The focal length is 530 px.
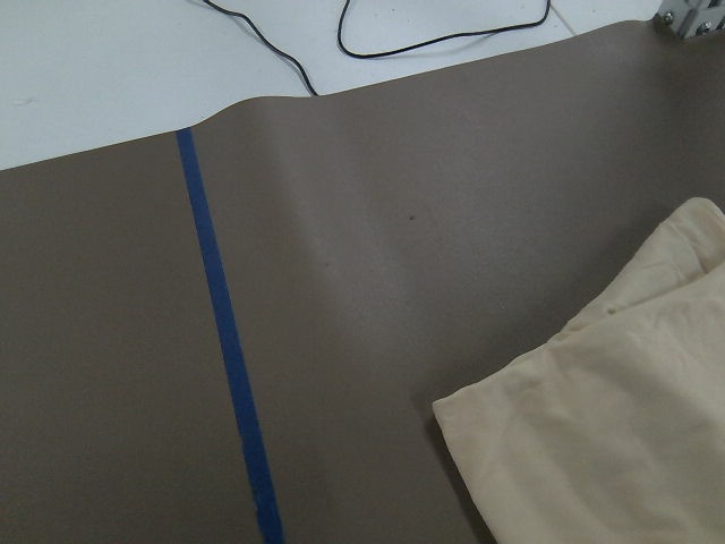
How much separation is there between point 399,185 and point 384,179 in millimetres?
10

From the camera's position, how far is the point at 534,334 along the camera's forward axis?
28.1cm

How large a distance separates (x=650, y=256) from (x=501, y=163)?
0.342 ft

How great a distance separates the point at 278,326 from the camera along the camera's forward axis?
28.3 cm

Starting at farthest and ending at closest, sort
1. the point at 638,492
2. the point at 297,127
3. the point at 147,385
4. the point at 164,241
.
the point at 297,127 > the point at 164,241 > the point at 147,385 > the point at 638,492

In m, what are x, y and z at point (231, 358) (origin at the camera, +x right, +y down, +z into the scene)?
(-0.068, 0.043, 0.274)

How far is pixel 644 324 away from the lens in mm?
278

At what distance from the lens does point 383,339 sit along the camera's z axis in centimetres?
27.9

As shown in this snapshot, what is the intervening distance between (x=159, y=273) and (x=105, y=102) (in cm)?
30.4

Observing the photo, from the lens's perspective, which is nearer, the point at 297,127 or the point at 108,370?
the point at 108,370

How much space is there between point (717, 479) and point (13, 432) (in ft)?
1.103

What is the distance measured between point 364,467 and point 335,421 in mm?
26

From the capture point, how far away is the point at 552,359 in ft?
0.893

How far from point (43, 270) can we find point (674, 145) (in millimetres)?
399

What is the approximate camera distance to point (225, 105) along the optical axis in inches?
20.18

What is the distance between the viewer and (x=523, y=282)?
0.296m

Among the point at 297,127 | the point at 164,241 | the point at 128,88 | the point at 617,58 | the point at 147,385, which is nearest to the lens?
the point at 147,385

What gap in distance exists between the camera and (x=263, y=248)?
307 millimetres

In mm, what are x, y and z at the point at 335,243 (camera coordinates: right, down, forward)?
(-16, -19, 309)

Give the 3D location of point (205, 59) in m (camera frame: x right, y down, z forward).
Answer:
(-0.163, -0.224, 0.546)

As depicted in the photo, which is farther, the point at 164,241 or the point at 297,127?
the point at 297,127

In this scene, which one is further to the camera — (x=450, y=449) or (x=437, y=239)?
(x=437, y=239)

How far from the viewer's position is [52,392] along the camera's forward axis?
0.871 feet
